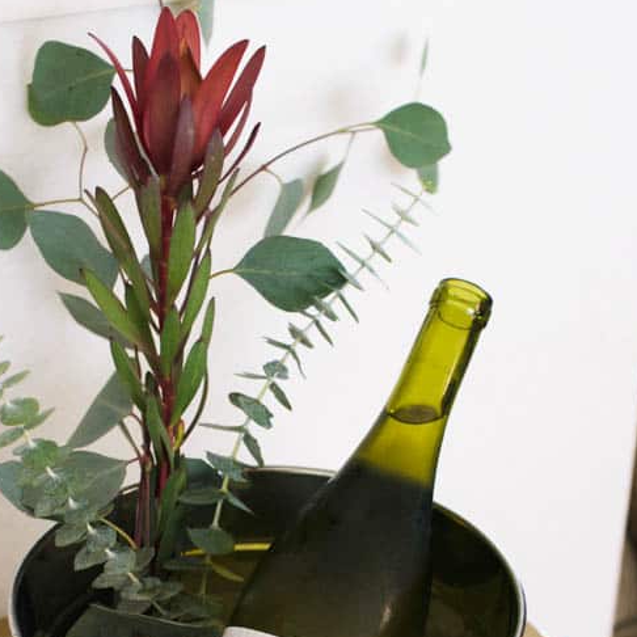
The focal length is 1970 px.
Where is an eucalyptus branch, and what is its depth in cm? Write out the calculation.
Position in the image: (316, 324)
Edges: (206, 562), (421, 188)
Size in the image = √((421 − 206)² + (562 − 188)²) = 431 px
Actual size ≈ 18.9 cm
Distance = focal length × actual size ÷ size in the image = 1970 × 18.9 ÷ 431 = 86.4 cm
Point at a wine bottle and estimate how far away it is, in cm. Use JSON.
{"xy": [345, 570], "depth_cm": 90.0}
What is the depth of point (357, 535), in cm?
90.5
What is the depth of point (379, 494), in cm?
91.7
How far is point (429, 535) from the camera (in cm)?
90.0
